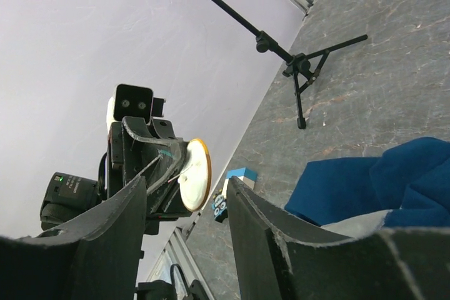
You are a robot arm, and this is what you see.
Lining my fingers up with the garment seen at 389,181 takes a sideways move of 0.22 m to the right.
Distance from the fingertips to the brooch seen at 195,174: 0.01 m.
